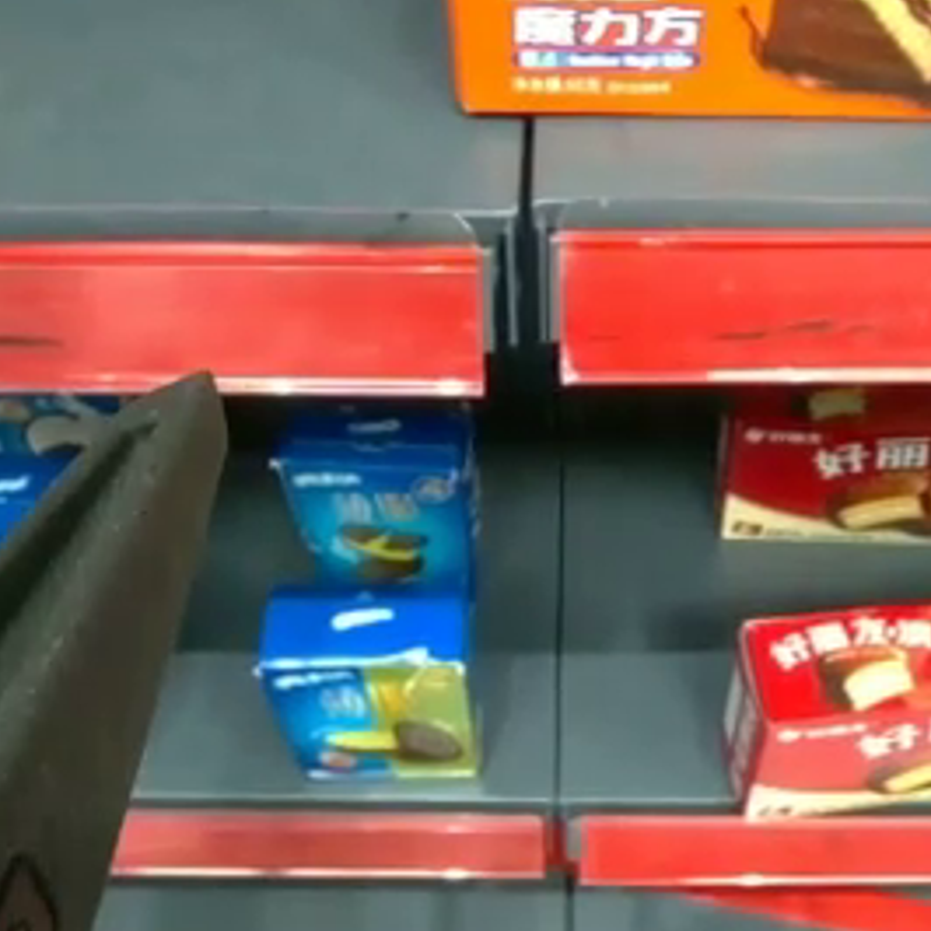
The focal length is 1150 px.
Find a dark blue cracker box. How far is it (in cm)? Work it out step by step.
Position in the image: (365, 649)
Edge pixels: (264, 684), (467, 684)
Size in the image = 467 - 264 = 203 px
Physical size ≈ 9.6 cm
Distance = focal length * physical size / size in the image = 1150 * 9.6 / 203 = 54.4 cm
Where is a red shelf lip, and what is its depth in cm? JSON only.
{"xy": [302, 316], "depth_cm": 29.4}
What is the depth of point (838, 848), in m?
0.620
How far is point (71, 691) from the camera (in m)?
0.086
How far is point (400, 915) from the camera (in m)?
0.939
